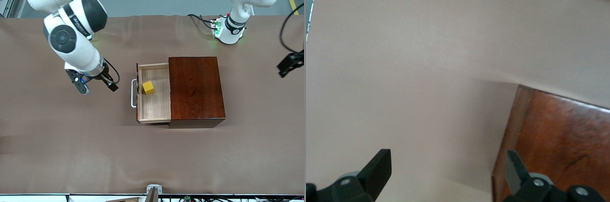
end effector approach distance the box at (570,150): 27.5 cm.
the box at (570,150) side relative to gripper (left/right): Right.
